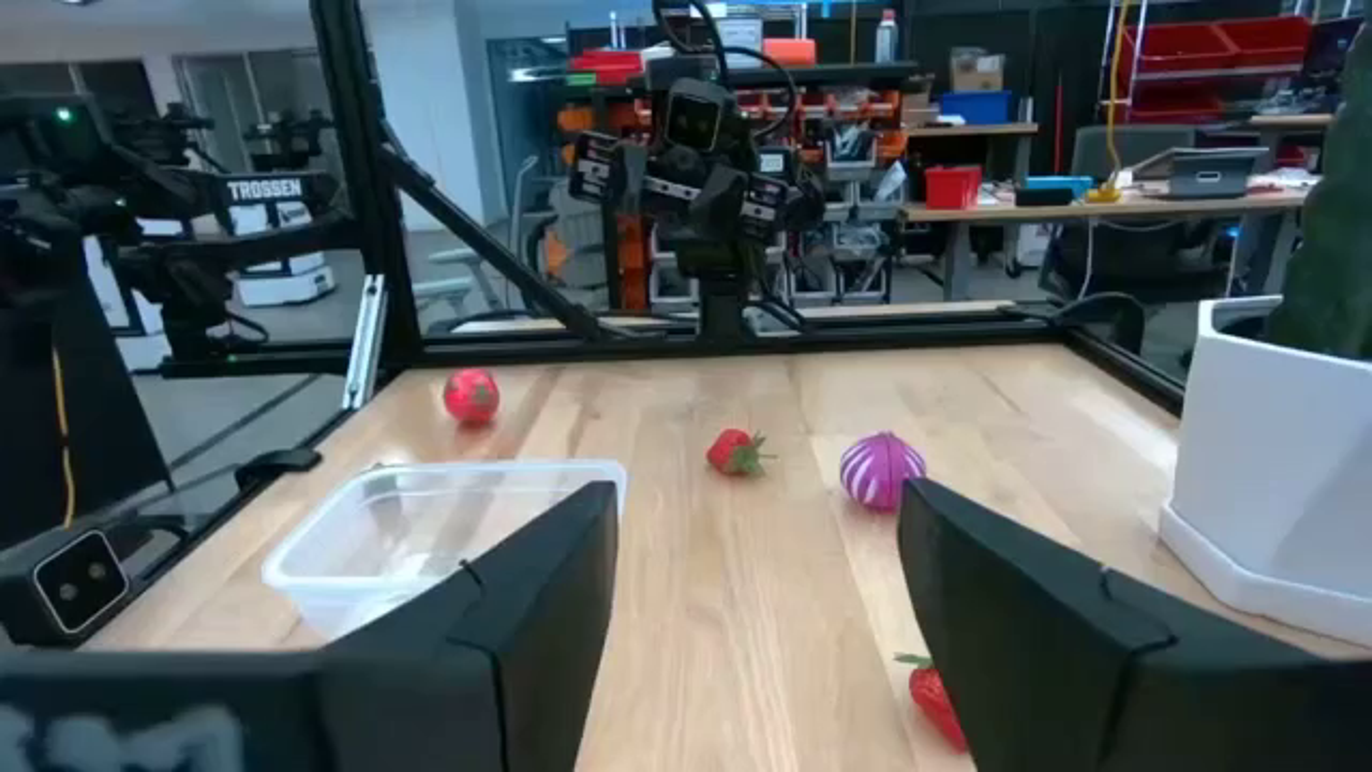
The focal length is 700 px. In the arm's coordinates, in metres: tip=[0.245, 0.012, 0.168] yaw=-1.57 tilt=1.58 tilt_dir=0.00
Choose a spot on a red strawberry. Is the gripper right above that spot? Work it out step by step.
Red strawberry: pixel (736, 459)
Where the gripper would land: below the picture
Error right in the picture: about 0.012 m
Error up in the picture: about 0.353 m
Picture right, in the arm's axes = (cos(yaw), sin(yaw)) = (cos(-1.57), sin(-1.57)) = (0.001, -1.000)
Picture up, in the arm's axes = (-sin(yaw), cos(yaw)) = (1.000, 0.001)
Move = error right * picture right + error up * picture up = 0.012 * (0.001, -1.000) + 0.353 * (1.000, 0.001) = (0.353, -0.012) m
Goal = tip + move = (0.245, 0.012) + (0.353, -0.012) = (0.598, 0.000) m
Length of the move = sqrt(0.353^2 + (-0.012)^2) = 0.353 m
Lined up (within 0.02 m)? 0.353 >= 0.02, so no
